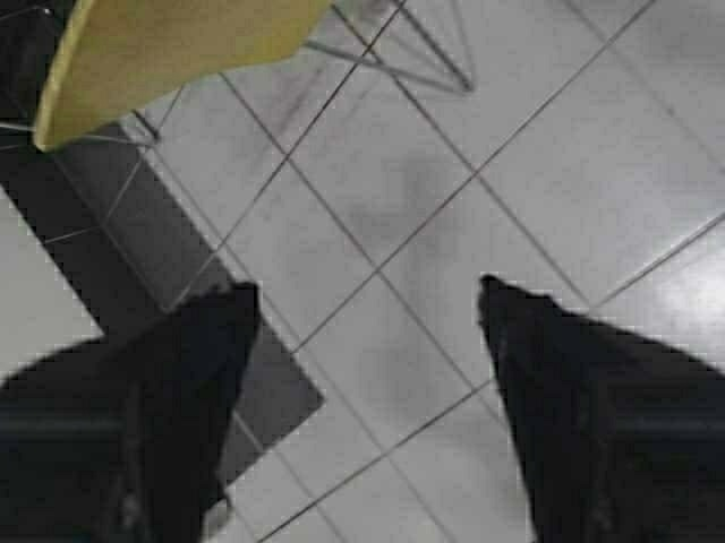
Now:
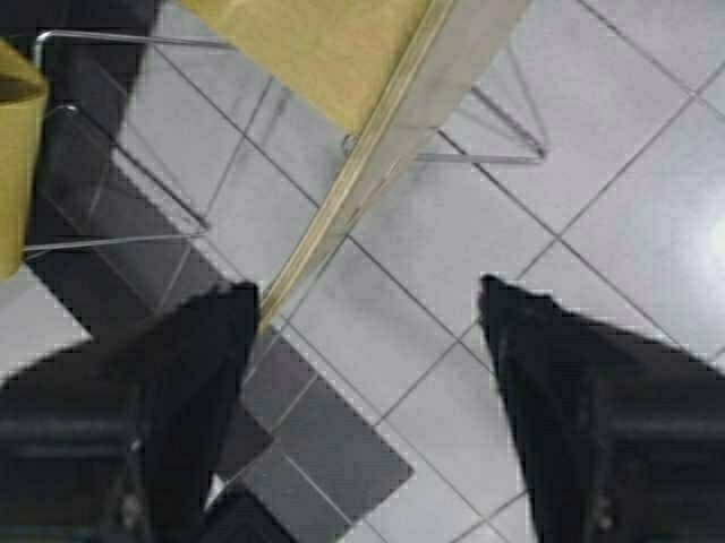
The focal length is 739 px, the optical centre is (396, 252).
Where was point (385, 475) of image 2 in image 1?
[297, 403]
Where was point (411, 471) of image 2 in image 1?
[321, 398]
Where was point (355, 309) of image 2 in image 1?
[286, 233]
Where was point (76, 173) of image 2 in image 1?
[42, 78]
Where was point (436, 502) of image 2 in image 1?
[342, 434]
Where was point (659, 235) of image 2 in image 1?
[565, 177]
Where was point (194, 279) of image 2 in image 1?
[140, 191]
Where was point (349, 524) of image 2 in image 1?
[259, 451]
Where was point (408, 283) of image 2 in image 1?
[337, 211]
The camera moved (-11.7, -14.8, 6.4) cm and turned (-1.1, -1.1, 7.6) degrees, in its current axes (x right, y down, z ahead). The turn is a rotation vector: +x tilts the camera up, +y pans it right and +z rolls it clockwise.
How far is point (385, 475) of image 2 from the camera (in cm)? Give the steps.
Match in image 1: (297, 403)
Lens distortion: small
Corrected for the turn = (297, 403) rotated by (1.1, 1.1, -7.6) degrees = (331, 399)
Disparity in y = 399 − 475 = -76 px
Pixels from centre = 399 − 252 = 147 px
Depth = (focal length × move down − pixels from centre × move ahead) / disparity = (739 × (-14.8) − 147 × 6.4) / (-76) = (-10937.2 − 940.8) / (-76) = -11878 / (-76) = 156.3 cm
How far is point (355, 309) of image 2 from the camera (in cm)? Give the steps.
Match in image 1: (286, 233)
Lens distortion: small
Corrected for the turn = (286, 233) rotated by (1.1, 1.1, -7.6) degrees = (298, 233)
Disparity in y = 233 − 309 = -76 px
Pixels from centre = 233 − 252 = -19 px
Depth = (focal length × move down − pixels from centre × move ahead) / disparity = (739 × (-14.8) − (-19) × 6.4) / (-76) = (-10937.2 − (-121.6)) / (-76) = -10815.6 / (-76) = 142.3 cm
